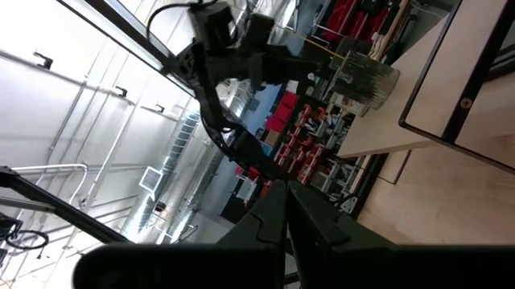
Must the end effector translate rightward to align with the black frame rail near (x=485, y=72)? yep
need the TCP aimed at the black frame rail near (x=485, y=72), camera frame up or down? up
Along the line the hand is pointing, how far ahead of the fingertips does the black frame rail near (x=485, y=72) lie? 126 mm
